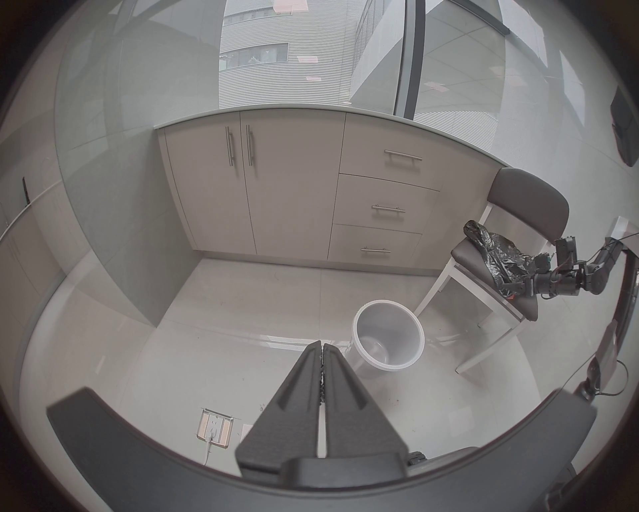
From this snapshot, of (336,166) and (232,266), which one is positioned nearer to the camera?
(336,166)

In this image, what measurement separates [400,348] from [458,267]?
36.0 centimetres

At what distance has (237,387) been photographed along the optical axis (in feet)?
1.622

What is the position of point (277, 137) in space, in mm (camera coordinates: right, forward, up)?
(-149, 532, 423)

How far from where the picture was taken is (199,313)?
702mm

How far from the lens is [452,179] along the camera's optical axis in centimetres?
57.7

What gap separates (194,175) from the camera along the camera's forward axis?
60.6 centimetres

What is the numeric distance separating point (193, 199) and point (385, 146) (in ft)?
2.800

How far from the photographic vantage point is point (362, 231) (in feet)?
2.541

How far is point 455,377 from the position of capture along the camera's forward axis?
0.529 metres

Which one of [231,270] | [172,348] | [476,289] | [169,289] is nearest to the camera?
[476,289]

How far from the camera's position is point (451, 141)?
0.481 meters

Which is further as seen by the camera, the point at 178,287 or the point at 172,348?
the point at 178,287

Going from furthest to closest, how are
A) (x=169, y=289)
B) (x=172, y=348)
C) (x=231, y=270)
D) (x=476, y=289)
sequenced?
(x=231, y=270)
(x=169, y=289)
(x=172, y=348)
(x=476, y=289)

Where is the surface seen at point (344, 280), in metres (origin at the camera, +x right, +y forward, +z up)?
(0.147, 0.955, -0.137)

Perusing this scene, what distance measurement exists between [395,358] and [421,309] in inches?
10.22

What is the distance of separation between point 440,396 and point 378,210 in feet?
2.714

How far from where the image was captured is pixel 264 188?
0.659 meters

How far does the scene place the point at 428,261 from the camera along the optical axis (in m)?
0.878

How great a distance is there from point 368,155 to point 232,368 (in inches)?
37.32

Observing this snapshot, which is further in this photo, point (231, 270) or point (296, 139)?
point (231, 270)

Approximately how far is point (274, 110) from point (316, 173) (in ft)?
0.894

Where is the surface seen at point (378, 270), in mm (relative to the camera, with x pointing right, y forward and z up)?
(362, 1013, -84)
